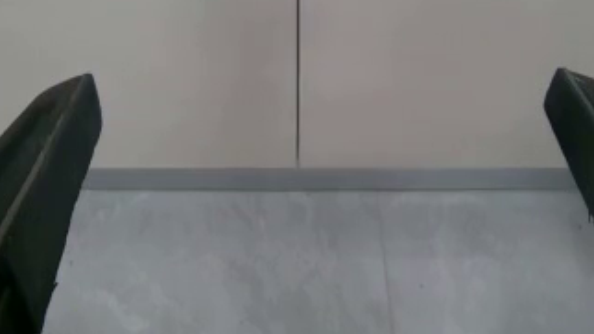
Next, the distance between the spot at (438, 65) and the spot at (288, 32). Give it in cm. roughly 19.5 cm
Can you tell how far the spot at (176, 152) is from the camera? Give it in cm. Its depth is about 86.2 cm.
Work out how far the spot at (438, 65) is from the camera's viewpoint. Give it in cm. Close to 75.3 cm.
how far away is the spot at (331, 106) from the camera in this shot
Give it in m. 0.804 m.
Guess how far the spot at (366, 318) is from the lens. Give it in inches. The spot at (366, 318) sits about 34.3 in away.
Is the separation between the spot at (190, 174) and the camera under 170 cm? Yes
